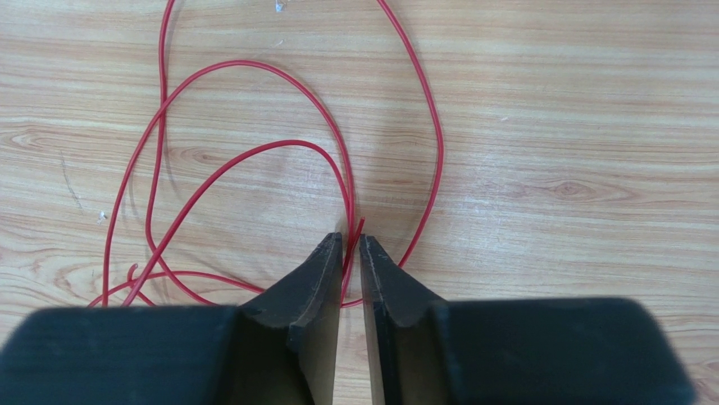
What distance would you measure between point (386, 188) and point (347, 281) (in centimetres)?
4.5

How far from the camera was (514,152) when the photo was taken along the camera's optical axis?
13.4cm

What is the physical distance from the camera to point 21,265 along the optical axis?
183mm

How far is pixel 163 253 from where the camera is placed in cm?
16.8

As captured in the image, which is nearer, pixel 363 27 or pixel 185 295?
pixel 363 27

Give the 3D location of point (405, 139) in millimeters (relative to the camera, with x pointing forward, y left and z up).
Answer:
(138, -19, 24)

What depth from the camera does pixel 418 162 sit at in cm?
14.0

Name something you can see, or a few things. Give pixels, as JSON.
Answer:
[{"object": "red strand", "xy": [440, 143]}]

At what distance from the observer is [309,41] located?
5.25 inches

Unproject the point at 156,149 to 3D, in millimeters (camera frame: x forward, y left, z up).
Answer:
(154, 85, 22)

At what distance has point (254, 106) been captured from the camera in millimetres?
143

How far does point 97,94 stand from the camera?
0.496 ft

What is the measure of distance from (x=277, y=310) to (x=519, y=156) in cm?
10.6

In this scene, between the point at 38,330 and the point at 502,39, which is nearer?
the point at 38,330

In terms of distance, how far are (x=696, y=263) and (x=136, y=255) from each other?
9.25 inches

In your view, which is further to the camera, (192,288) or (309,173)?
(192,288)

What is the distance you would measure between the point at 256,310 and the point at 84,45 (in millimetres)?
144

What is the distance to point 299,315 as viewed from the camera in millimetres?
68
